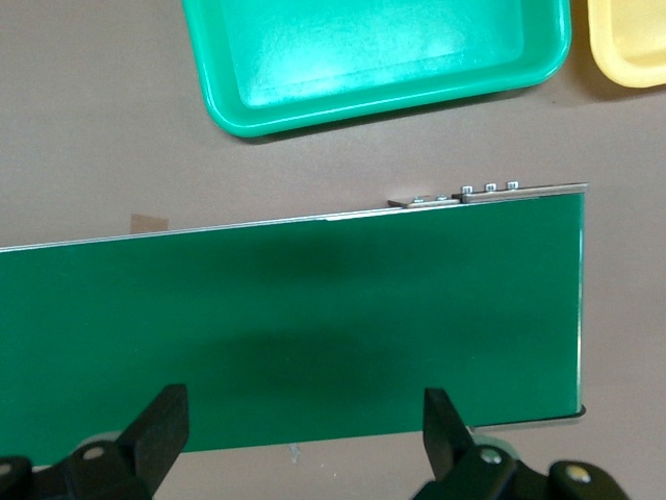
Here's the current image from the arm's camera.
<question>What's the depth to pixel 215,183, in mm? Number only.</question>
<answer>309</answer>
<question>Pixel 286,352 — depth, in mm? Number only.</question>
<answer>259</answer>
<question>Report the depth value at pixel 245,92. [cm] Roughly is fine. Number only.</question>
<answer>30</answer>
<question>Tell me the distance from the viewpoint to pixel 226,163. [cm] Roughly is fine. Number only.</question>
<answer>31</answer>
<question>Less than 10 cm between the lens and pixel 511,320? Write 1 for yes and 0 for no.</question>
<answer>0</answer>
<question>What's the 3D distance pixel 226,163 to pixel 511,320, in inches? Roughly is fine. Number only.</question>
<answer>9</answer>
